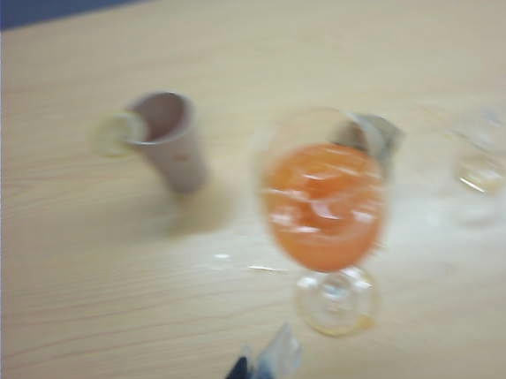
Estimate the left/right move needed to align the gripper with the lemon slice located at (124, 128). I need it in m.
Left 0.151 meters
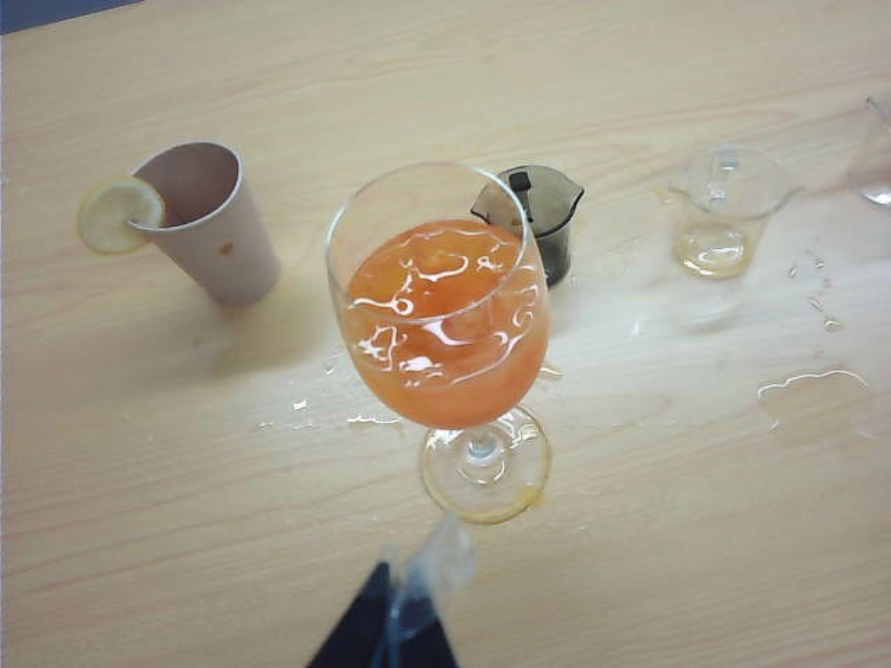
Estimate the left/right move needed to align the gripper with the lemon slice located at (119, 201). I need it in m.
Left 0.187 meters
